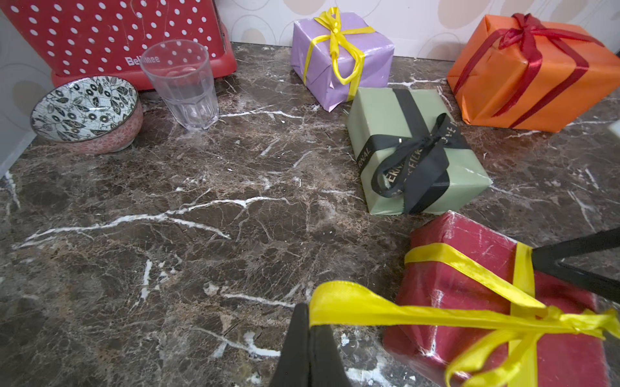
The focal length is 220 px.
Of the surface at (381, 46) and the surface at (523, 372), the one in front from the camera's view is the surface at (523, 372).
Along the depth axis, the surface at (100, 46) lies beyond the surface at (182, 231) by 4 centimetres.
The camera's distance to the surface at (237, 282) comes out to 24 centimetres.
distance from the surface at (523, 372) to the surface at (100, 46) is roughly 57 centimetres
